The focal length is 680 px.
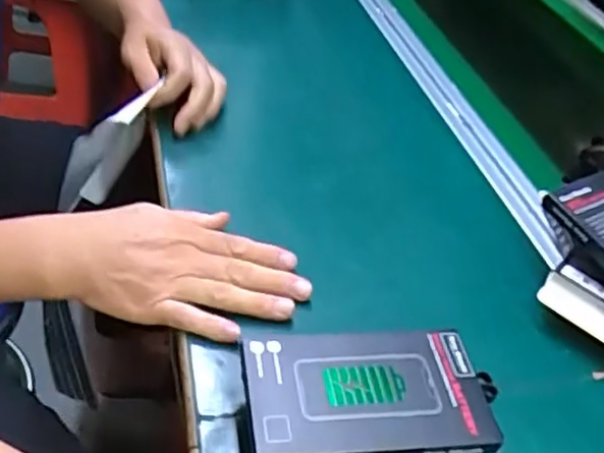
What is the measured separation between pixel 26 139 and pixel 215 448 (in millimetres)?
596

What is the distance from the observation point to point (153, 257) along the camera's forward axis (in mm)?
464

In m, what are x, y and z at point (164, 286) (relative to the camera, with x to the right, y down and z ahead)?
(-0.093, 0.040, 0.456)

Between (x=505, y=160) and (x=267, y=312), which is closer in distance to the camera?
(x=267, y=312)

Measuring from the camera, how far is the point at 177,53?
0.613 meters

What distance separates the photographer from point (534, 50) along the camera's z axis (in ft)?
3.633

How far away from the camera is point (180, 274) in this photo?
0.463m

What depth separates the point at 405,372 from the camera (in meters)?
0.395

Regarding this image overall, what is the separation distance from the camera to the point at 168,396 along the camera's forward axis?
3.426 ft

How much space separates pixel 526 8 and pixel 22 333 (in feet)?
3.020

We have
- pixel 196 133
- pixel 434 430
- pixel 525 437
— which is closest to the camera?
pixel 434 430

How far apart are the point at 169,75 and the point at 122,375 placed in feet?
1.831

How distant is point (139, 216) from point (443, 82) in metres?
0.429

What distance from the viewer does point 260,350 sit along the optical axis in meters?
0.398

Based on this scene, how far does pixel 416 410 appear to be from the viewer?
379mm

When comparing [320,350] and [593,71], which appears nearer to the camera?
[320,350]

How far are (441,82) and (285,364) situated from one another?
1.599 feet

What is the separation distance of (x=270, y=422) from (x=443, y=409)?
0.095 m

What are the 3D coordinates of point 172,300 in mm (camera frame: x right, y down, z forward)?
(-87, 50, 453)

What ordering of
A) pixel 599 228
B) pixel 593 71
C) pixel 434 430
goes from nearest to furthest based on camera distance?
pixel 434 430 → pixel 599 228 → pixel 593 71

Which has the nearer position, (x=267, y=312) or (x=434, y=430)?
(x=434, y=430)

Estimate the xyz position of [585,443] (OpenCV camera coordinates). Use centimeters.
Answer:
(17.4, 13.4, 43.8)

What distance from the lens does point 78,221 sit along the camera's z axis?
18.70 inches
